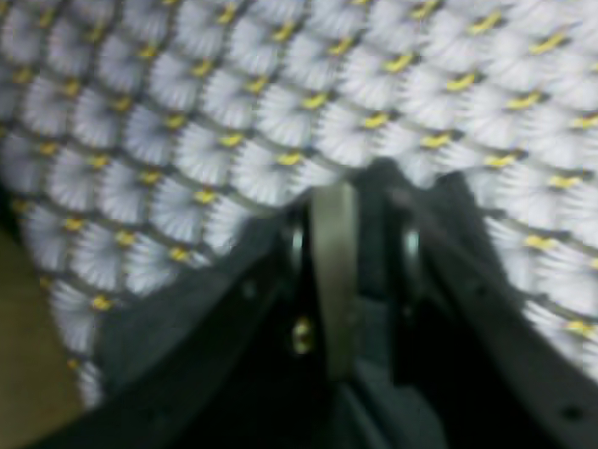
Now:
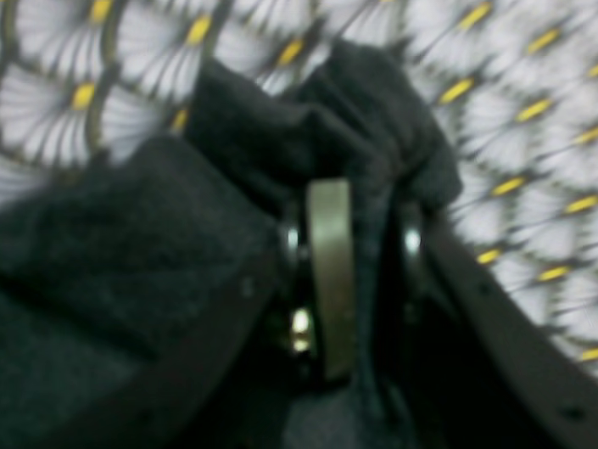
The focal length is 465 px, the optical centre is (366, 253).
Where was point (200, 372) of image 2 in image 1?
on the gripper
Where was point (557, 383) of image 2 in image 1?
on the gripper
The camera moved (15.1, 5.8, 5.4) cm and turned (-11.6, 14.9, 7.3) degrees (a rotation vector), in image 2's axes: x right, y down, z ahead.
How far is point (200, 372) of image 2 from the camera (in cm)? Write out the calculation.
Match in image 1: it moves with the camera, so can't triangulate
Depth ≈ 6.6 cm
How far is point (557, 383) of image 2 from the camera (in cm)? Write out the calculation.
Match in image 1: it moves with the camera, so can't triangulate
Depth ≈ 6.0 cm
